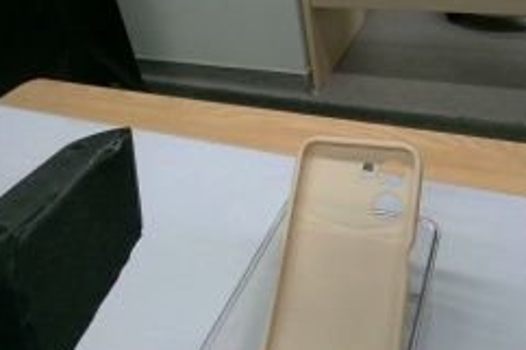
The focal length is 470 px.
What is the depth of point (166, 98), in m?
0.626
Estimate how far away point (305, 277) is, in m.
0.286
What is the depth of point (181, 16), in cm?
176.2
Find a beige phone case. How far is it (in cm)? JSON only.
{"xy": [333, 335], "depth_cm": 26.9}
